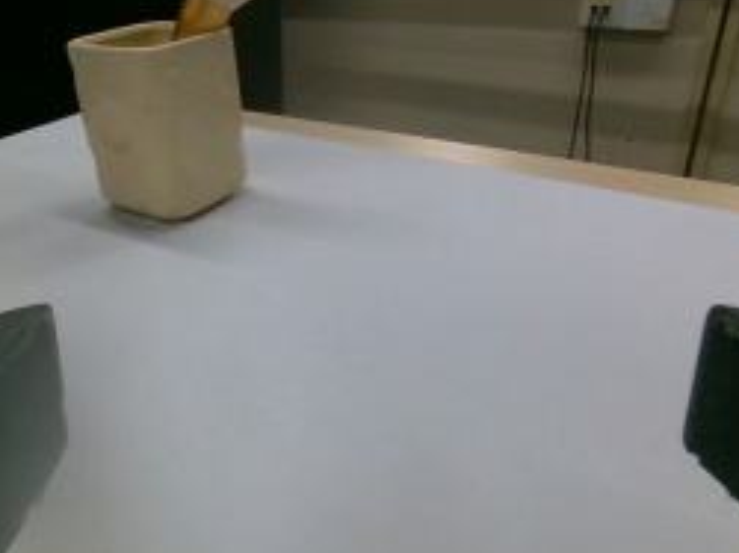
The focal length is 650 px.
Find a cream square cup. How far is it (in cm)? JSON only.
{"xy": [158, 84], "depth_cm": 36.3}
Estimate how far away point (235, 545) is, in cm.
19.8
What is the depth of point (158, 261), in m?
0.367
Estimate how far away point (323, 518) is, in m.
0.205
